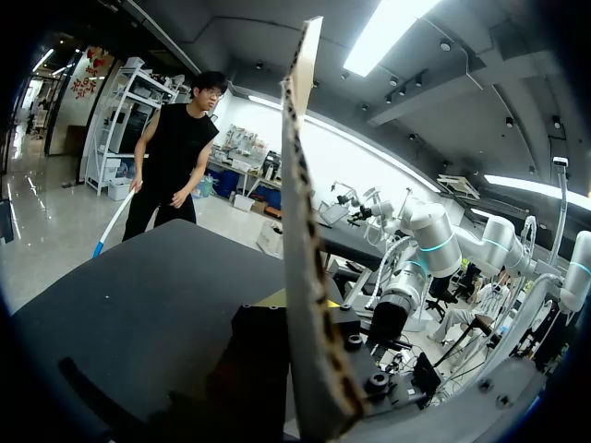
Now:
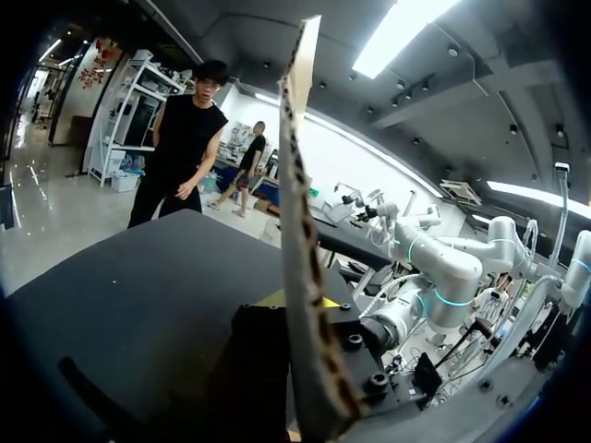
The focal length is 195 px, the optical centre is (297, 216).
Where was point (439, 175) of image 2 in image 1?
[436, 170]
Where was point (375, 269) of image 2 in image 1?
[372, 269]
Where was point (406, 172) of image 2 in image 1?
[403, 168]
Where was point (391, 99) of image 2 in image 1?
[384, 96]
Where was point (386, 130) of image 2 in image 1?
[381, 127]
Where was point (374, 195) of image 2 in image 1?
[370, 193]
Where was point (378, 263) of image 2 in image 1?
[374, 263]
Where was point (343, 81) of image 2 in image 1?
[335, 80]
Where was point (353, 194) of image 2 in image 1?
[348, 193]
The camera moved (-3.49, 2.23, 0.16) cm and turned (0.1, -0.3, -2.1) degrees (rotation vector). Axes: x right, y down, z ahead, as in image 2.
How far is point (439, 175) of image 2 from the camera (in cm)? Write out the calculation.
Same point in image 1: (436, 170)
Lens distortion: too large to triangulate
Depth by eye ≈ 442.9 cm
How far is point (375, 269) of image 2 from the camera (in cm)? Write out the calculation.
Same point in image 1: (372, 269)
Lens distortion: too large to triangulate
Depth by eye ≈ 142.7 cm
